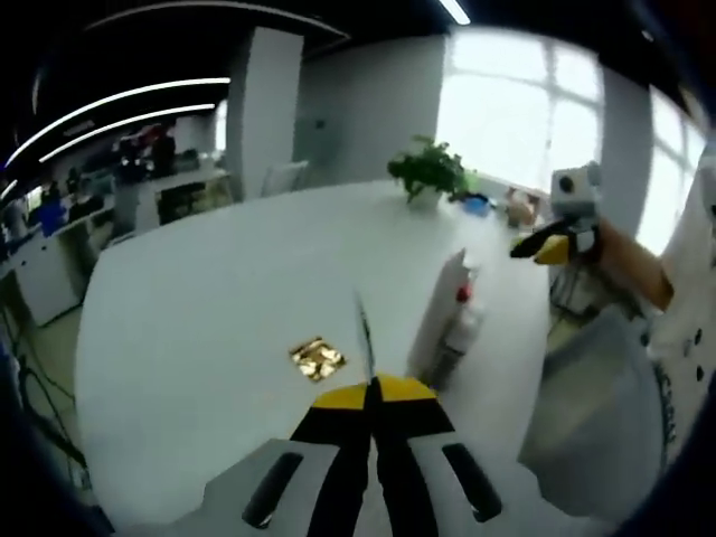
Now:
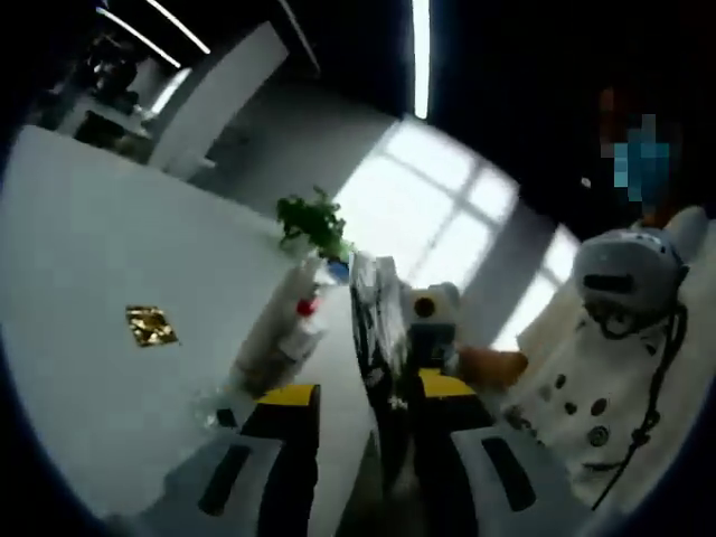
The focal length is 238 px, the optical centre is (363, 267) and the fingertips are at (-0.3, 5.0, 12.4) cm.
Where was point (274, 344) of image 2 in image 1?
[441, 339]
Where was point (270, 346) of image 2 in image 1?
[437, 343]
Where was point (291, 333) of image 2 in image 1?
[455, 326]
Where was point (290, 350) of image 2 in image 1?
[456, 343]
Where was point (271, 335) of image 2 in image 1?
[436, 335]
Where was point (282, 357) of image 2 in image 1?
[450, 352]
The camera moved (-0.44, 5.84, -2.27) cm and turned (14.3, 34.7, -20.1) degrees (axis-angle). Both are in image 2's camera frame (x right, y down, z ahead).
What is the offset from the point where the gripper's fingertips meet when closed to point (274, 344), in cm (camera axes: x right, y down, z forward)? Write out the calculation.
In image 1: (441, 339)
Lens distortion: small
Corrected for the turn = (441, 339) rotated by (-14.3, -34.7, 20.1) degrees = (248, 413)
Disparity in y = 413 - 344 = 69 px
Pixels from centre = 413 - 267 = 146 px
Depth = (focal length · move down - pixels from centre · move ahead) / disparity = (238 · 5.84 - 146 · (-2.27)) / 69 = (1389.92 - (-331.42)) / 69 = 1721.34 / 69 = 24.9 cm
Right of the camera ≈ -10.1 cm
Down from the camera ≈ 8.8 cm
From the fingertips = (right, down, depth) - fingertips = (-10.1, 8.8, 24.9) - (-0.3, 5.0, 12.4) = (-9.8, 3.8, 12.5) cm
If I closed now, would that point be between the fingertips? no
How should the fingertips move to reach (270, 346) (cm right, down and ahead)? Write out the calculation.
In image 1: (437, 343)
Lens distortion: small
Corrected for the turn = (437, 343) rotated by (-14.3, -34.7, 20.1) degrees = (241, 418)
Disparity in y = 418 - 346 = 72 px
Pixels from centre = 418 - 267 = 151 px
Depth = (focal length · move down - pixels from centre · move ahead) / disparity = (238 · 5.84 - 151 · (-2.27)) / 72 = (1389.92 - (-342.77)) / 72 = 1732.69 / 72 = 24.1 cm
Right of the camera ≈ -10.4 cm
Down from the camera ≈ 8.8 cm
From the fingertips = (right, down, depth) - fingertips = (-10.4, 8.8, 24.1) - (-0.3, 5.0, 12.4) = (-10.1, 3.8, 11.7) cm
If I closed now, would that point be between the fingertips? no
